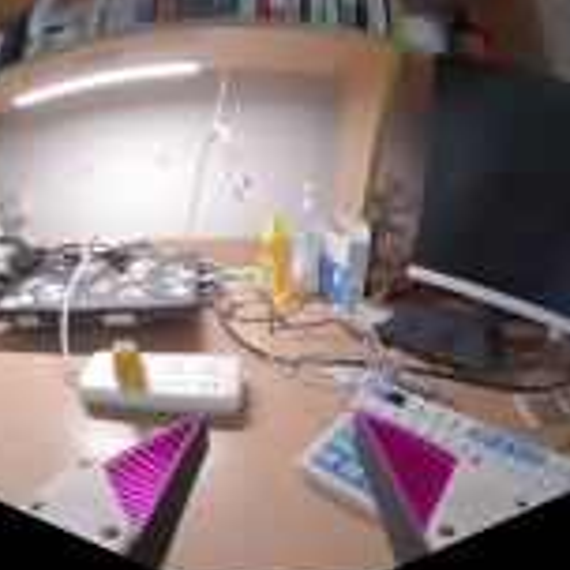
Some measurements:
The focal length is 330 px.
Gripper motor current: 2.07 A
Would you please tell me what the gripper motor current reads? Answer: 2.07 A
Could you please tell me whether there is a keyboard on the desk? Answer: Yes, there is a keyboard.
In this image, is point (196, 166) over 100cm away from the camera? Answer: No
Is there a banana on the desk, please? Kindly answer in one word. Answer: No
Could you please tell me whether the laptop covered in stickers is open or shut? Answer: It is shut.
closer to camera: the white power strip near (163, 376) or the yellow bottle near (275, 260)? Answer: The nearer one is the white power strip.
